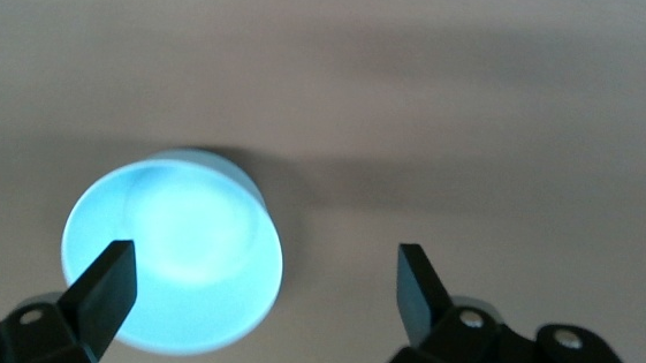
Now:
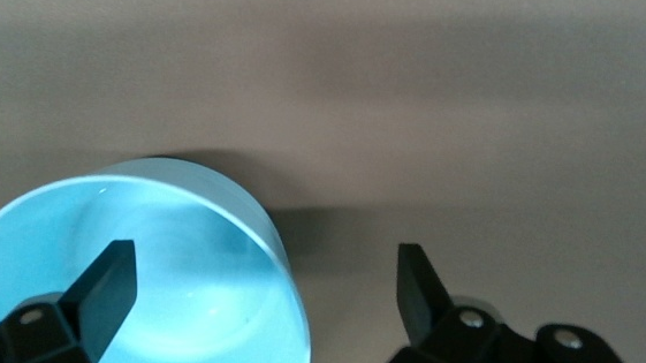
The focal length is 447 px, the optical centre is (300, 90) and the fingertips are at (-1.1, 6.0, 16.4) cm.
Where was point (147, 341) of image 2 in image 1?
[177, 275]
